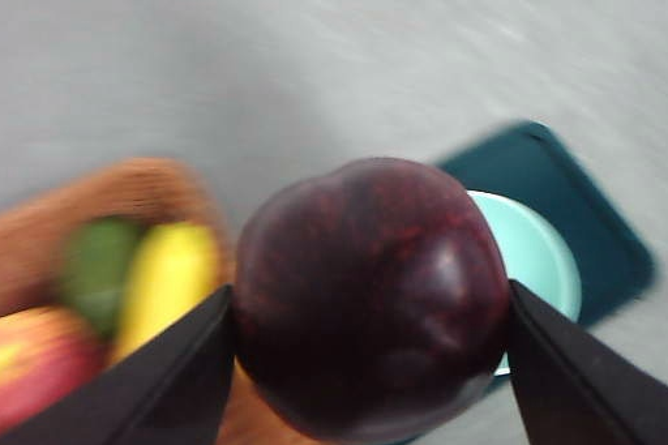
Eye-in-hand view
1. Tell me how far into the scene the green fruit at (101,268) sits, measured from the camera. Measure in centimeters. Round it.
It's 37 centimeters away.
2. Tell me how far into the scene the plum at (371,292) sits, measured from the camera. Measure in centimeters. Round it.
It's 10 centimeters away.
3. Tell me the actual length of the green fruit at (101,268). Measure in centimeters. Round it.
Somewhere around 6 centimeters.
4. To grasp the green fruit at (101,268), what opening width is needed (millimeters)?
40 millimeters, roughly.
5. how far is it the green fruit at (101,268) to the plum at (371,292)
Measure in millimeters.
Somewhere around 320 millimeters.
